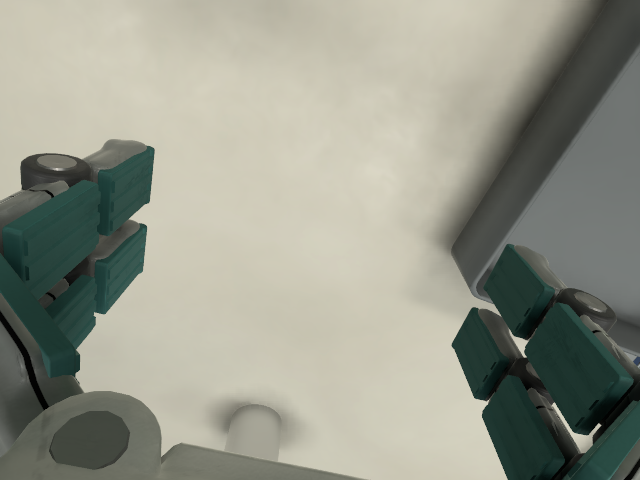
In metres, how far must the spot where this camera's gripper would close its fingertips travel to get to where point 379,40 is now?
0.278

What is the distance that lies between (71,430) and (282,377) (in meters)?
0.518

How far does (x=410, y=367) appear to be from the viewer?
53.0cm

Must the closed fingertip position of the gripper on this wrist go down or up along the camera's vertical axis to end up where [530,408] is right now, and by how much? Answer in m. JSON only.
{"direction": "down", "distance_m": 0.041}

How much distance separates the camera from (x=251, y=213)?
43.3cm

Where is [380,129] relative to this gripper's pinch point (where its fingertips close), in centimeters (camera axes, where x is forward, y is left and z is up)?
(24.3, -5.7, 10.9)

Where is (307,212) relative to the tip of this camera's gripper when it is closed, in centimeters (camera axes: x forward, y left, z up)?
(28.3, 1.3, 3.4)

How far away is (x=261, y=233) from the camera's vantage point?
1.456 ft

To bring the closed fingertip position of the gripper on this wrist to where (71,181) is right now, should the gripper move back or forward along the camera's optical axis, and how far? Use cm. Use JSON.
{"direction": "back", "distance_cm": 5.0}

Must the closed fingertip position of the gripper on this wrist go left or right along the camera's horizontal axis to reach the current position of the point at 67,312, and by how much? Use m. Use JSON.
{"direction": "left", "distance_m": 0.062}

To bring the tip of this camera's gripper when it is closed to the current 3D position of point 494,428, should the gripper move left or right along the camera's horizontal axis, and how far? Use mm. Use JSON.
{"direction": "right", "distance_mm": 53}

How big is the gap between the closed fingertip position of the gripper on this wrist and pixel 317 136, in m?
0.268

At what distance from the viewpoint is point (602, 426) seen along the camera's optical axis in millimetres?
97

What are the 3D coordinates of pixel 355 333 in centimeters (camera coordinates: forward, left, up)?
(50.5, -4.3, -11.3)

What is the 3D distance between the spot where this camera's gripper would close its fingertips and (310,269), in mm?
317

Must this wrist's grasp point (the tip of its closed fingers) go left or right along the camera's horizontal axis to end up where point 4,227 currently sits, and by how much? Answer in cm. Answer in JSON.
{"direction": "left", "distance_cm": 5.8}

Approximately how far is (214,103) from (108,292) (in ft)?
0.970

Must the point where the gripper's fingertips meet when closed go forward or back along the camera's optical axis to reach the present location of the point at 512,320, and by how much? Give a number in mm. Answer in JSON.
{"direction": "back", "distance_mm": 19}

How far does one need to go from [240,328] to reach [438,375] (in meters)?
0.259

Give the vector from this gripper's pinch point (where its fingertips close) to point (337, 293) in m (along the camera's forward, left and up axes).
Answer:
(0.330, -0.020, -0.055)
